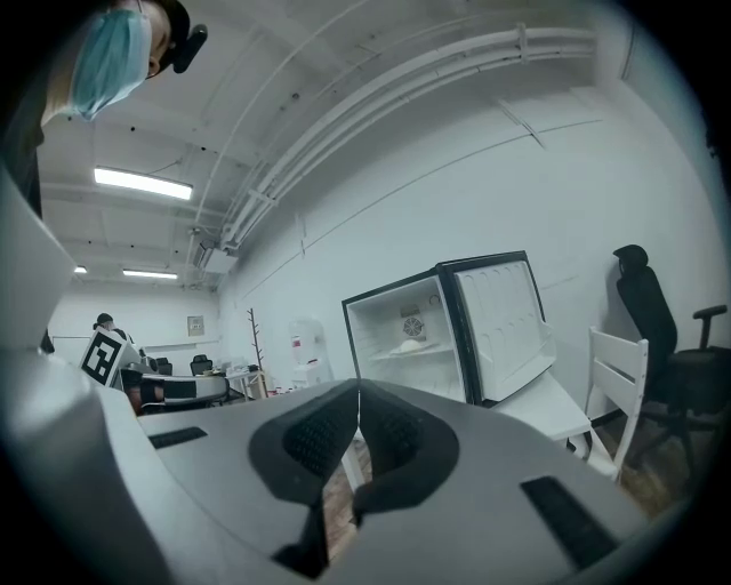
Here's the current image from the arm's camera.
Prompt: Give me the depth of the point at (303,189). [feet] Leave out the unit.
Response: 6.8

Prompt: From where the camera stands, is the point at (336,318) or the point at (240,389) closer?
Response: point at (336,318)

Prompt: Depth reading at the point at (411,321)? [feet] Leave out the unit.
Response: 2.4

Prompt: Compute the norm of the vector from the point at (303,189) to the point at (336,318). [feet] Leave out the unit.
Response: 5.9

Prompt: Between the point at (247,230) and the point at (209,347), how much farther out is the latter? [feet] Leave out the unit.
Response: 4.9

